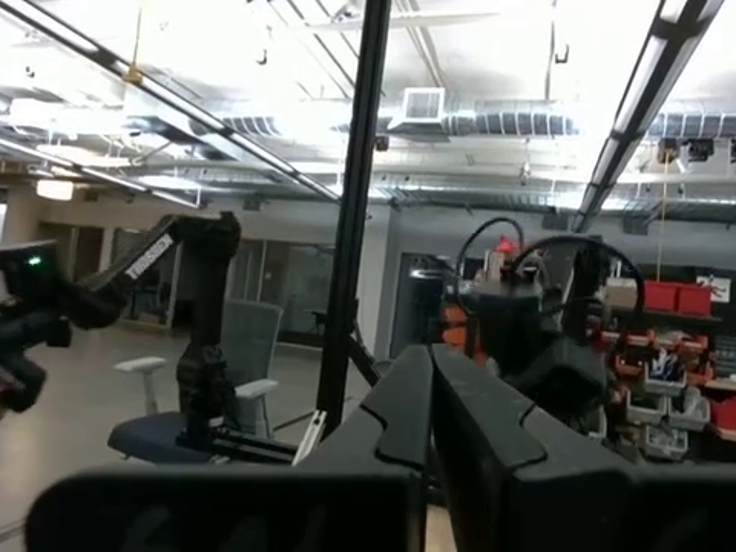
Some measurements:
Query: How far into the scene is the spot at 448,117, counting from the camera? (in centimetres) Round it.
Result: 379 centimetres.
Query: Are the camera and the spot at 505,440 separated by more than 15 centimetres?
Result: No.
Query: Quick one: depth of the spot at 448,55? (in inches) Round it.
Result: 139 inches.
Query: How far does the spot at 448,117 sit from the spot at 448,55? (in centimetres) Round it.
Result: 45 centimetres.
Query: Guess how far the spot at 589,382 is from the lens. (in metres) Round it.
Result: 0.37 metres.
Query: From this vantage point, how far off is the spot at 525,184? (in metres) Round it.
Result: 5.05 metres.
